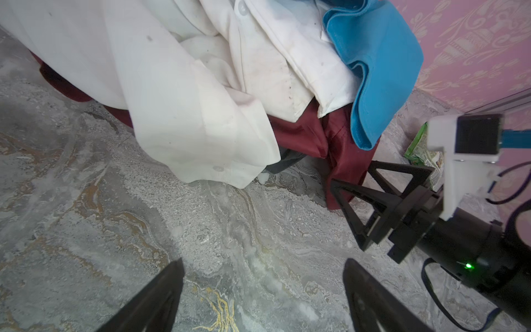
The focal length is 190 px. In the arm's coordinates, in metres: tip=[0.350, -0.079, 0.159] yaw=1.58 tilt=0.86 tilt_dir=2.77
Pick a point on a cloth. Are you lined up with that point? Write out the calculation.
Cloth: pixel (380, 52)
Where the gripper would land if it went straight down: (213, 246)
Gap right in the picture ≈ 0.133 m
Gap up in the picture ≈ 0.182 m
Picture right, in the arm's axes = (cos(yaw), sin(yaw)) = (cos(1.58), sin(1.58)) = (-0.009, 1.000)
Picture up, in the arm's axes = (-sin(yaw), cos(yaw)) = (-1.000, -0.009)
Move = gap right × picture right + gap up × picture up = 0.133 × (-0.009, 1.000) + 0.182 × (-1.000, -0.009) = (-0.183, 0.131) m
New position = tip + move = (0.350, -0.079) + (-0.183, 0.131) = (0.167, 0.052) m
Length of the move = √((-0.183)² + 0.131²) = 0.225 m
Lined up (within 0.02 m)? 0.225 ≥ 0.02, so no
